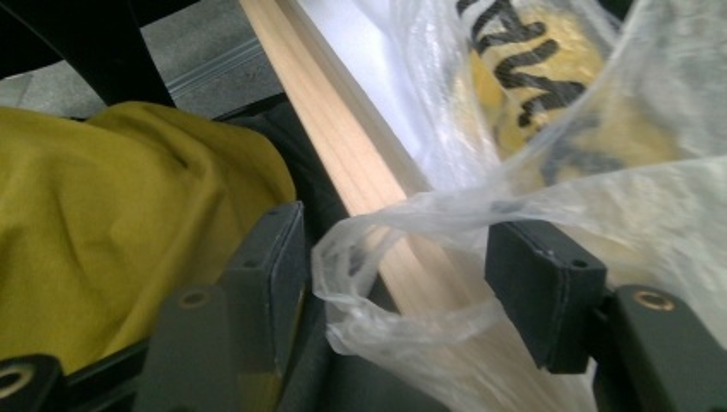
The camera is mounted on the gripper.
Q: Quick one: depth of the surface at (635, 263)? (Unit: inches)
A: 3.4 in
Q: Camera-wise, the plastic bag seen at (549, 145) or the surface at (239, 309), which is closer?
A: the surface at (239, 309)
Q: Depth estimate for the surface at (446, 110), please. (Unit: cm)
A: 13.8 cm
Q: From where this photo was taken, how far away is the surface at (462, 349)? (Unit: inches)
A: 4.1 in
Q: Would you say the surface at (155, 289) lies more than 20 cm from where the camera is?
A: nope
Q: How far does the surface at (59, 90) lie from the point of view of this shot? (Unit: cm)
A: 146.2 cm
